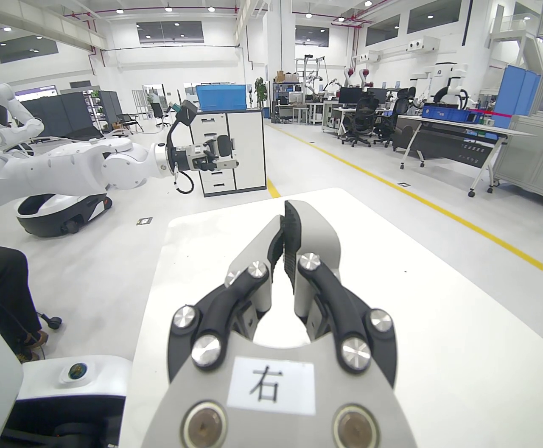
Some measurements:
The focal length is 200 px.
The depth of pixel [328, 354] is 0.06 metres.
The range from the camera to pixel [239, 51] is 6.28 metres.
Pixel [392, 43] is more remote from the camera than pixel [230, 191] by 3.22 metres.
